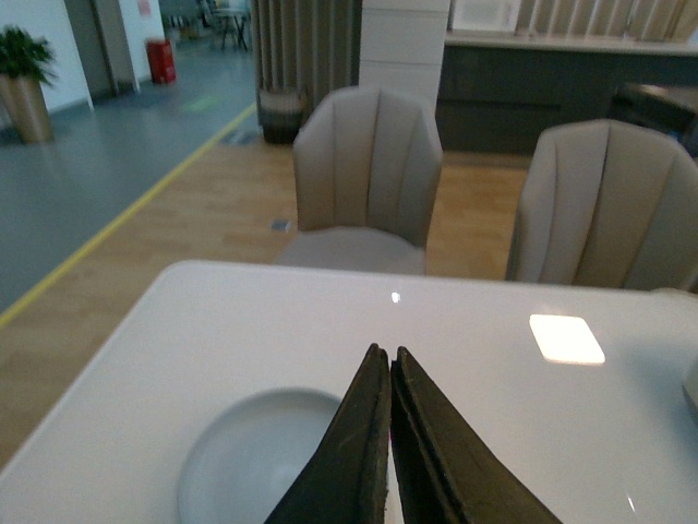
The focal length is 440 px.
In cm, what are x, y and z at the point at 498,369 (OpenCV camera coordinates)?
(20.7, 14.0, 59.6)

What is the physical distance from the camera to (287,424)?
0.498 metres

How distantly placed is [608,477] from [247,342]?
0.471 m

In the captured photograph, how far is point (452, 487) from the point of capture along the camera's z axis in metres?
0.061

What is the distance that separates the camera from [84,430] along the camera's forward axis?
495 millimetres

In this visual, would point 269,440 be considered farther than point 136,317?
No

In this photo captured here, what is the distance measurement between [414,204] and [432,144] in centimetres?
19.0

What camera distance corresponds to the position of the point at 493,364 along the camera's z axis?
604 mm

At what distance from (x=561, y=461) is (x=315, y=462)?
509 millimetres

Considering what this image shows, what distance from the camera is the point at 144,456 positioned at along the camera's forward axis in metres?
0.464

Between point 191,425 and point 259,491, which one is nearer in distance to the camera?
point 259,491

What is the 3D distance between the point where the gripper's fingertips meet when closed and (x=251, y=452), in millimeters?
420

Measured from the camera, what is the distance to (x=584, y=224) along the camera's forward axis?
1133 mm

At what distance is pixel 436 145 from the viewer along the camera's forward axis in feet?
3.832

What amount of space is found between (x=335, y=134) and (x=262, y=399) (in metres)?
0.908

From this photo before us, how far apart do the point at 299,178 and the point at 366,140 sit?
0.739 feet

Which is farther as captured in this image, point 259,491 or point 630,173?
point 630,173

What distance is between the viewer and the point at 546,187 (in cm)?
108.5

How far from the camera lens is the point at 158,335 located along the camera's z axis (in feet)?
2.098

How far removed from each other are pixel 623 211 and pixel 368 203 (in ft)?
2.265

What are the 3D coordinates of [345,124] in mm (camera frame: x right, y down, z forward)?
(-8, -405, 1235)

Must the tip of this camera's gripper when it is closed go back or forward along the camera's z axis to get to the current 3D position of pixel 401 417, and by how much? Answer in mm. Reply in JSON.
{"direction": "back", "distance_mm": 19}

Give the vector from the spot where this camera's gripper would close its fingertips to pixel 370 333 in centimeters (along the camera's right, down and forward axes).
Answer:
(2.4, 7.7, 55.4)

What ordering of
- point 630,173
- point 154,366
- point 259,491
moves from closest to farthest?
point 259,491
point 154,366
point 630,173

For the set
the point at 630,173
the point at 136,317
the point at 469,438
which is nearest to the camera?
the point at 469,438

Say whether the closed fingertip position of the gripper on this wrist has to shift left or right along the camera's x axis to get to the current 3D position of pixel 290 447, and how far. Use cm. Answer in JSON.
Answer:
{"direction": "left", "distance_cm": 7.1}

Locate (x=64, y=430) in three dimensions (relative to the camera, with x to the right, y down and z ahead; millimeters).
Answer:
(-325, 187, 495)
